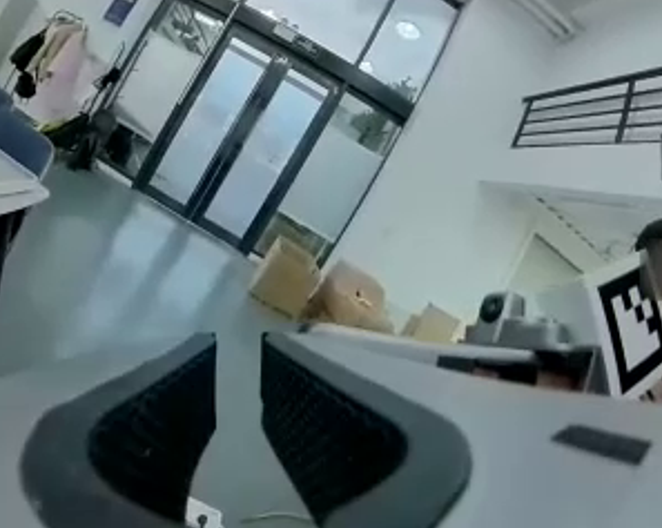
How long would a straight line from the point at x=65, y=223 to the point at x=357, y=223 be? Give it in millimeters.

2871 mm

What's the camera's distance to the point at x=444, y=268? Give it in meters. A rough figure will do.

4.11 m

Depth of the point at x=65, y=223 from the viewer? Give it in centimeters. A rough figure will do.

190 cm

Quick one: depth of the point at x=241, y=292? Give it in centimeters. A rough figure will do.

295 cm

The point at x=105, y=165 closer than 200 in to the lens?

yes

